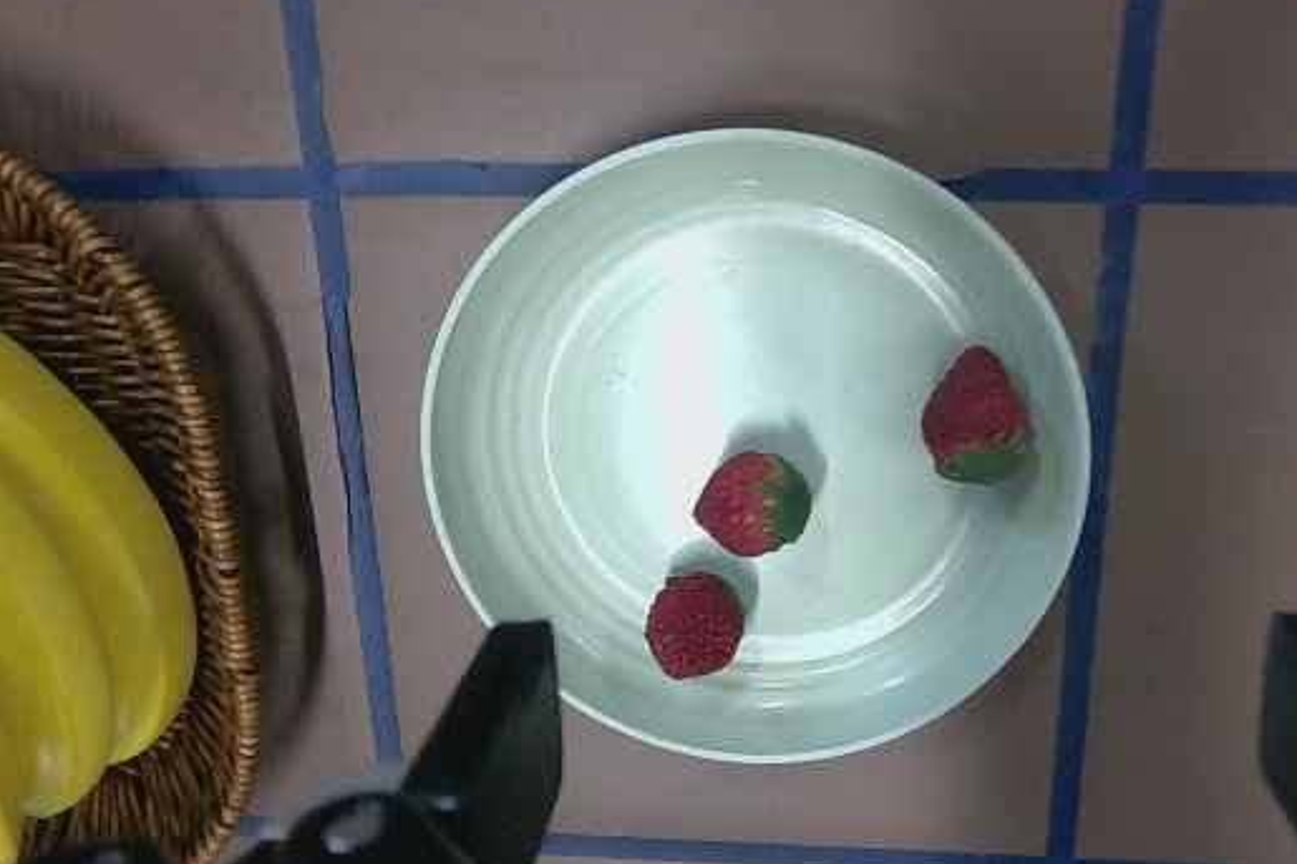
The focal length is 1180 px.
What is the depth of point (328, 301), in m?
0.362
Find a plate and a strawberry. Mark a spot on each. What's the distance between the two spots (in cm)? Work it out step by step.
Plate: pixel (716, 295), depth ≈ 34.7 cm
Strawberry: pixel (973, 421), depth ≈ 32.6 cm
Difference in the image plane ≈ 8.1 cm
Depth difference = 34.7 - 32.6 = 2.1 cm
Straight-line distance = √(difference in the image plane² + depth difference²) = √(8.1² + 2.1²) = 8.4 cm
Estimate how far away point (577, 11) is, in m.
0.330
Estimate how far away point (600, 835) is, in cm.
41.9
